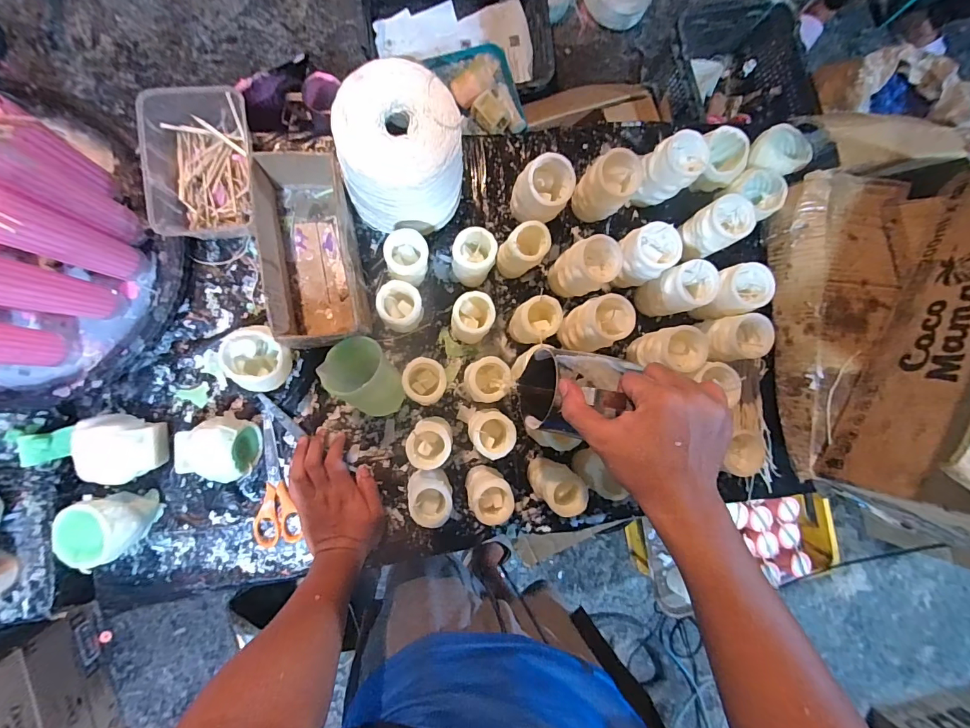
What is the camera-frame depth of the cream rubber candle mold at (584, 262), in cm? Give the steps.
Opposite edges: (553, 292), (618, 243)
Actual span across the view: about 11.0 cm
Apparent span = sqrt((618 - 553)^2 + (292 - 243)^2) = 81 px
Focal length: about 420 px
Distance from the camera = focal length * actual span / apparent span = 420 * 11.0 / 81 = 57.0 cm
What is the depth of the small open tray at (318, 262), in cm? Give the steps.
Opposite edges: (290, 151), (322, 346)
Actual span across the view: about 24.8 cm
Apparent span = sqrt((322 - 290)^2 + (346 - 151)^2) = 198 px
Distance from the camera = focal length * actual span / apparent span = 420 * 24.8 / 198 = 52.6 cm
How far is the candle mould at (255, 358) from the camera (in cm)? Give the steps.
Opposite edges: (218, 358), (292, 358)
Actual span across the view: about 9.3 cm
Apparent span = 292 - 218 = 74 px
Distance from the camera = focal length * actual span / apparent span = 420 * 9.3 / 74 = 52.8 cm
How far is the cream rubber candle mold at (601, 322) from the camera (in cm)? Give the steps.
Opposite edges: (560, 343), (633, 305)
Actual span across the view: about 11.0 cm
Apparent span = sqrt((633 - 560)^2 + (343 - 305)^2) = 82 px
Distance from the camera = focal length * actual span / apparent span = 420 * 11.0 / 82 = 56.3 cm
